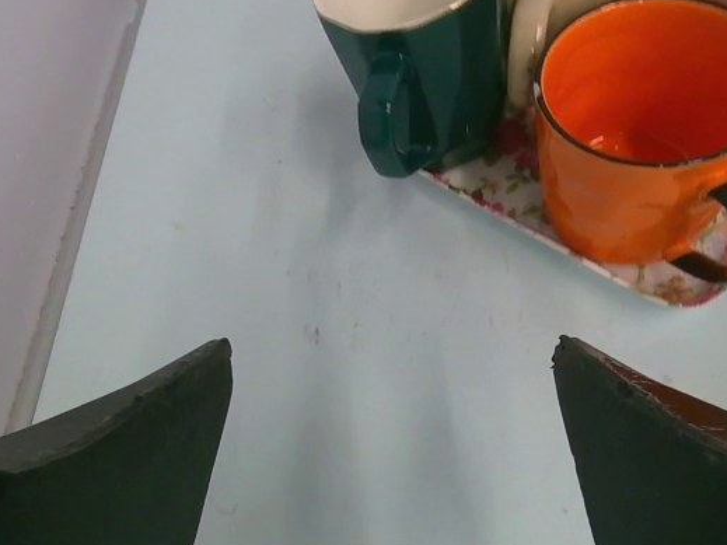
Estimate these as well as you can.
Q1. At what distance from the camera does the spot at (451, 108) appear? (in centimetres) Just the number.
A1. 25.8

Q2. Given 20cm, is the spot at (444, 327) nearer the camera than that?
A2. nope

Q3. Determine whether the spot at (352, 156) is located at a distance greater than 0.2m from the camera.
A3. yep

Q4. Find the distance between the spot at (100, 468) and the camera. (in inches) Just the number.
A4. 3.4

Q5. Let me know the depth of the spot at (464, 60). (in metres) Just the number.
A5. 0.238

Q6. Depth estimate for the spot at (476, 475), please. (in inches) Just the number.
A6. 9.3

